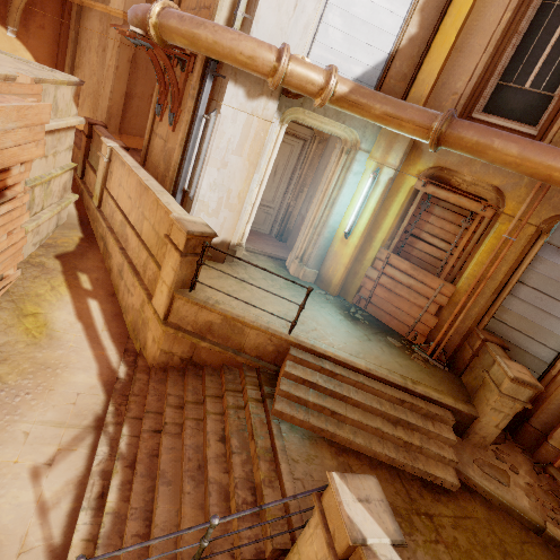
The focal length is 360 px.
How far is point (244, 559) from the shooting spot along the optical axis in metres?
4.07

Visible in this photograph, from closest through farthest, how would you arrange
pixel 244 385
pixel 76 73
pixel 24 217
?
pixel 244 385 → pixel 24 217 → pixel 76 73

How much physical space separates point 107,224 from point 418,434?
8375 millimetres

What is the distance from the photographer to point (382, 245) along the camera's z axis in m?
8.13

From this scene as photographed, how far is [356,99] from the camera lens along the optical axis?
638 centimetres

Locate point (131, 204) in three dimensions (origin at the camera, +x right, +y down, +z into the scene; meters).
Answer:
(-3.43, -1.74, 8.10)

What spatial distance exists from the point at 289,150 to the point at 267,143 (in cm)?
301

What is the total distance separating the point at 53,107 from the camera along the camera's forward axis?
767cm

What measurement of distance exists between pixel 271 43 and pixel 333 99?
4.91 ft

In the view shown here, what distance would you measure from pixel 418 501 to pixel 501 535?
1.23m

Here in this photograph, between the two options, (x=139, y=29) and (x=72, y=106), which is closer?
(x=139, y=29)

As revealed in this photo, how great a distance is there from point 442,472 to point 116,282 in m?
7.68

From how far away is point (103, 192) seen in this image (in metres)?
9.65

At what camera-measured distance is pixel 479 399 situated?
259 inches

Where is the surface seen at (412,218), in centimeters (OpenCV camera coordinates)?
(283, -134, 783)

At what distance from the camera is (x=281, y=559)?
13.7 ft

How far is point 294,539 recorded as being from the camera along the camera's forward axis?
4.17 metres

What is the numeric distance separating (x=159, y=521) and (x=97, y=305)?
5.20 m

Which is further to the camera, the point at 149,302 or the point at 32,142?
the point at 149,302

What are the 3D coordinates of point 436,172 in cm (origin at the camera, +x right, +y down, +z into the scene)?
(317, -221, 741)

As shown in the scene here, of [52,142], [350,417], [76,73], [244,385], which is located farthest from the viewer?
[76,73]

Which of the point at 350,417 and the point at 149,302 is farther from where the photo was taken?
the point at 149,302

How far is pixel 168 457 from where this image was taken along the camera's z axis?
528cm
